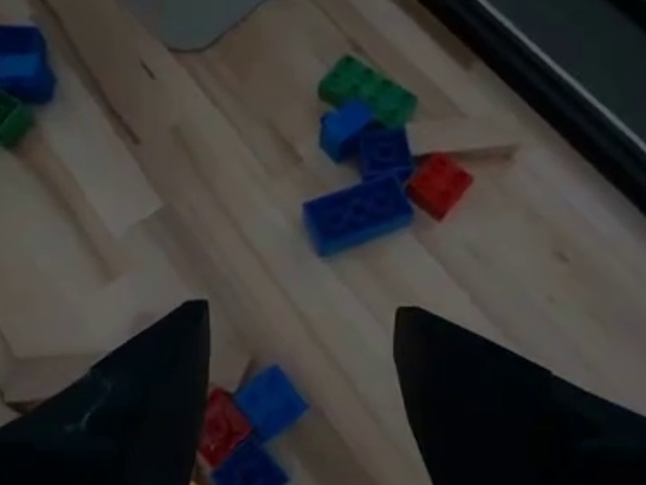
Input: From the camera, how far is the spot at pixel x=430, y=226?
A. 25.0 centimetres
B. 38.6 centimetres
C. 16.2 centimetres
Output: B
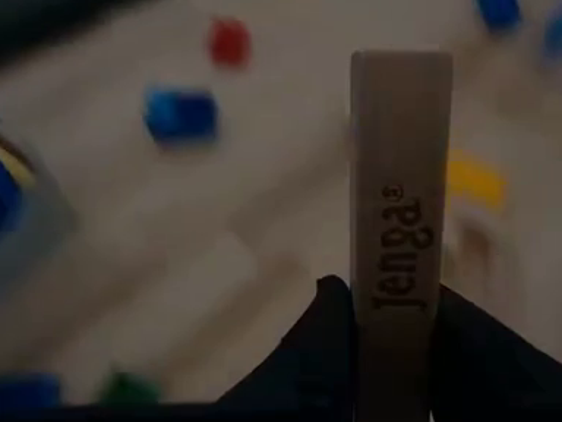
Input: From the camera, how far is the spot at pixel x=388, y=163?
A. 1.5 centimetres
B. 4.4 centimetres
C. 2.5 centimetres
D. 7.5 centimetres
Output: D
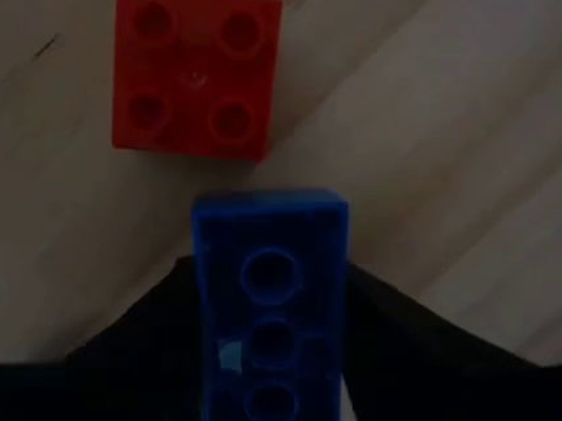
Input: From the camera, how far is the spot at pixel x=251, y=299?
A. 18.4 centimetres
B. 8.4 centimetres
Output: B
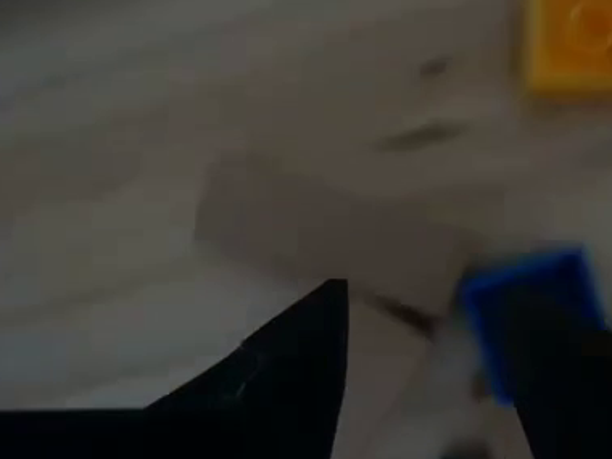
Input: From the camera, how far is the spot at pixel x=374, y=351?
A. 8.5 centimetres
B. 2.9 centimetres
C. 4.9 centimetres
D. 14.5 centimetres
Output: D
